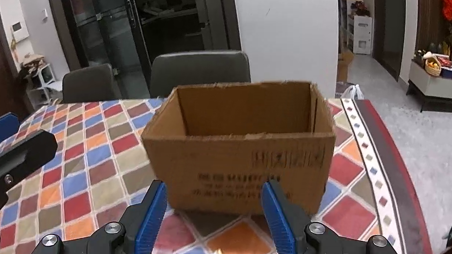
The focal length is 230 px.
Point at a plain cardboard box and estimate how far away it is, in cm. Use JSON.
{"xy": [240, 150], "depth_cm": 24.2}
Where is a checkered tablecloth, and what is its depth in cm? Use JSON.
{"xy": [82, 164], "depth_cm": 48.6}
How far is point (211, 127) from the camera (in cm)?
40.9
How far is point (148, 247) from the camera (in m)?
0.08
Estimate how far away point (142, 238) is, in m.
0.08
